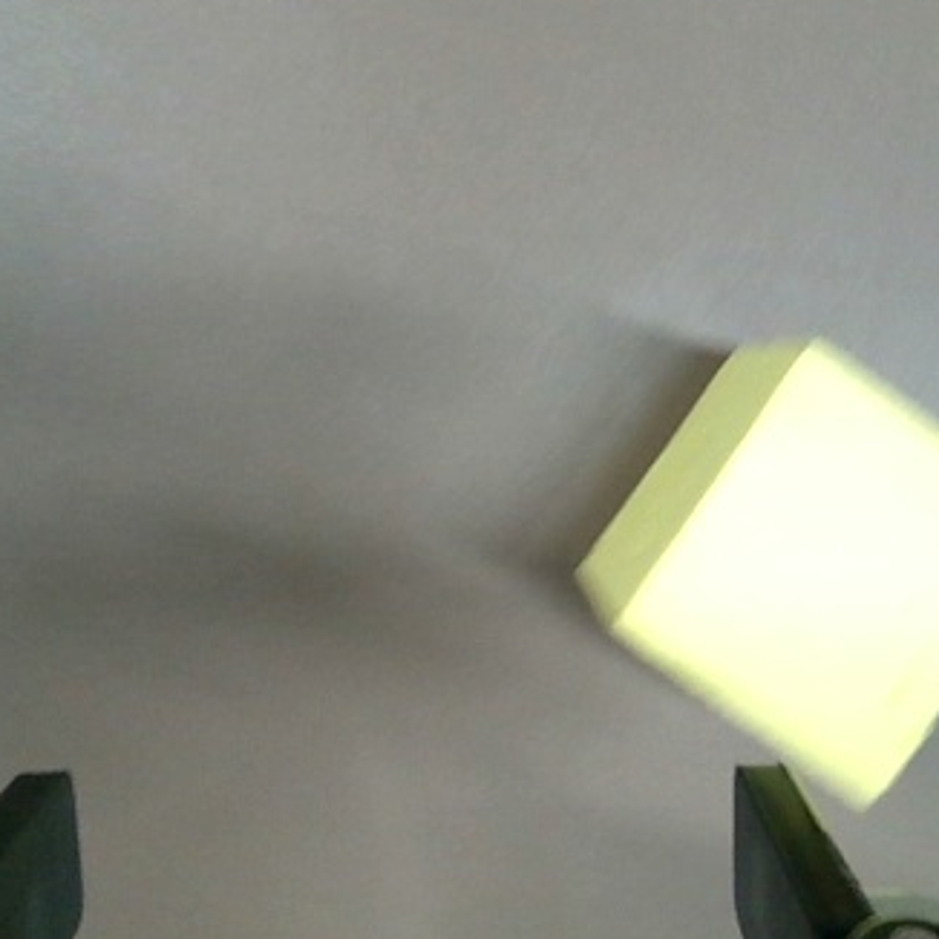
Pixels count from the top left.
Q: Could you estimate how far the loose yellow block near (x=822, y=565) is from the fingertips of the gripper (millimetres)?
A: Straight-line range from the fingertips to the loose yellow block near (x=822, y=565): 86 mm.
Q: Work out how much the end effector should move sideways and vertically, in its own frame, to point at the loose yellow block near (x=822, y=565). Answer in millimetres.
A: To line the gripper up with the loose yellow block near (x=822, y=565) in its own frame, it should move 73 mm right and 21 mm up.
